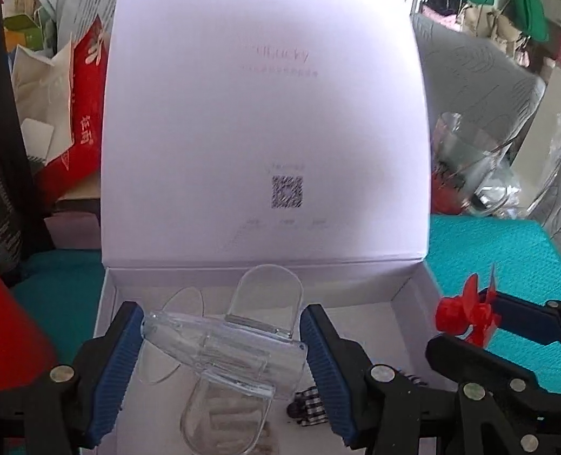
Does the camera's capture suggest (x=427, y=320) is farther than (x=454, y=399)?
Yes

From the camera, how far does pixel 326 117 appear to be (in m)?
0.198

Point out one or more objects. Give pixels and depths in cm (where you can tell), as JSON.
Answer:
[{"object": "raised lid", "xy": [264, 100], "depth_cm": 18.8}, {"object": "white box", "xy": [409, 294], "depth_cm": 23.7}, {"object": "clear plastic case", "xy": [220, 348]}, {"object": "small clear oval disc", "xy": [185, 305]}]

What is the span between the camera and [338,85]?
0.199 meters

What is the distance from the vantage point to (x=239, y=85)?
0.184 meters

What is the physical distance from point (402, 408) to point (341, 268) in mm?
148

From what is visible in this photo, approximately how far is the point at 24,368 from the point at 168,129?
15.7 cm

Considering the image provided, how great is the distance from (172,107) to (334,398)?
16.8cm

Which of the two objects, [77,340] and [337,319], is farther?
[337,319]

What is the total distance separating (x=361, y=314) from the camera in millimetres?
248

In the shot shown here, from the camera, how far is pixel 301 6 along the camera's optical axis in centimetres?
18.9

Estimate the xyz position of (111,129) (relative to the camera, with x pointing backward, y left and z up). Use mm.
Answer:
(-168, 96, 58)

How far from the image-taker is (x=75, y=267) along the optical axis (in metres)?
0.227

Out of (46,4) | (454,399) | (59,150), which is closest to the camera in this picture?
(454,399)

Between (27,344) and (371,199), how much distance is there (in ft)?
0.727

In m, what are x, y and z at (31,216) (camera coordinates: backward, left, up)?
(-0.198, 0.186, 0.008)

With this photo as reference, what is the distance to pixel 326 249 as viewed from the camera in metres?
0.206

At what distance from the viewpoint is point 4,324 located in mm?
110
